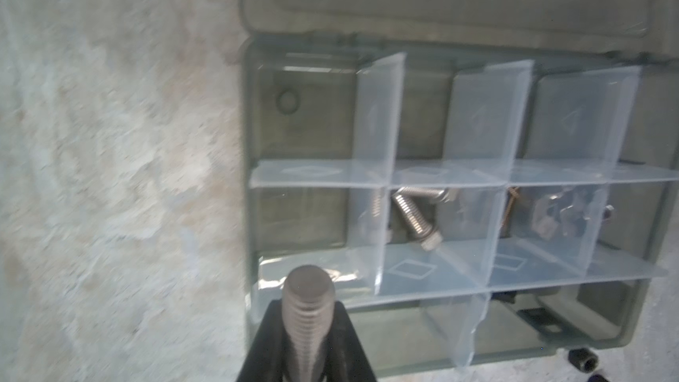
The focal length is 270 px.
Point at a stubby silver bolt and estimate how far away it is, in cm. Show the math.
Position in the image: (302, 307)
Opposite edges: (283, 324), (331, 324)
Span in pixels = 331 − 283 = 48 px
Real span ≈ 1.4 cm
Depth = focal length × real span / span in pixels = 270 × 1.4 / 48 = 7.9 cm
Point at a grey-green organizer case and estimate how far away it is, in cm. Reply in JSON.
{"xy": [541, 0], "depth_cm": 19.4}
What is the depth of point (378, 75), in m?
0.147
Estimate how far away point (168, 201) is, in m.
0.184
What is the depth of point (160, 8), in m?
0.160
